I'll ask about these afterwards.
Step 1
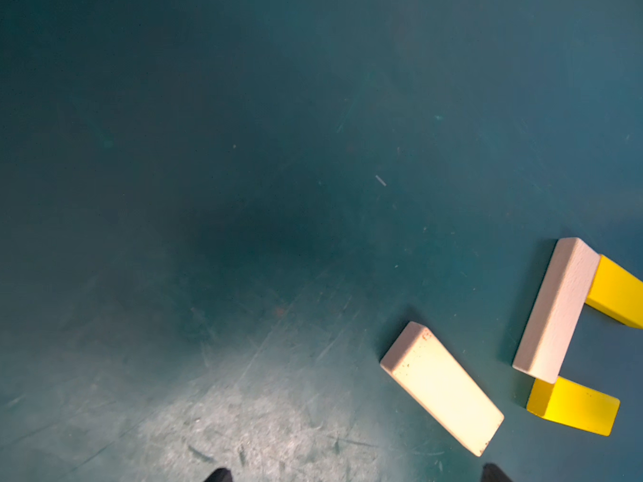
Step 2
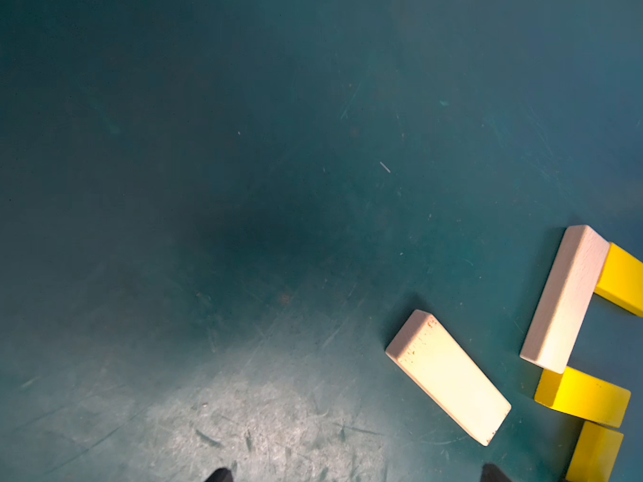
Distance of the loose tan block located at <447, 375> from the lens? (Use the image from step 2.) 172 mm.
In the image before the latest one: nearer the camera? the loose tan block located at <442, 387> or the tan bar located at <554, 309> The loose tan block.
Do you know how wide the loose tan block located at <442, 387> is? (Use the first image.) 30 mm.
